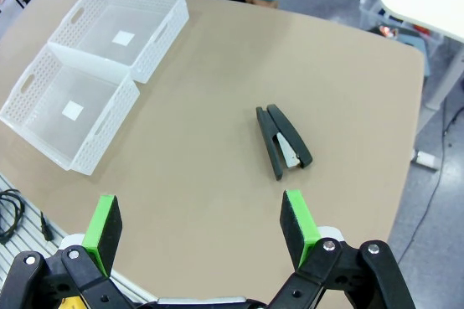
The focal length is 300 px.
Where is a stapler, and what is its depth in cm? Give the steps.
Location: (276, 128)
Endpoints: (266, 144), (298, 134)
Apparent size = √((298 − 266)² + (144 − 134)²) = 34 px
Actual size ≈ 5.3 cm
Distance = focal length × actual size ÷ apparent size = 300 × 5.3 ÷ 34 = 46.8 cm
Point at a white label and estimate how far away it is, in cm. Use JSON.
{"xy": [72, 111], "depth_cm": 63.4}
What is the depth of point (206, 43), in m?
0.620
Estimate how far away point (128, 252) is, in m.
0.463
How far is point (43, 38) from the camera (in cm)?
80.8
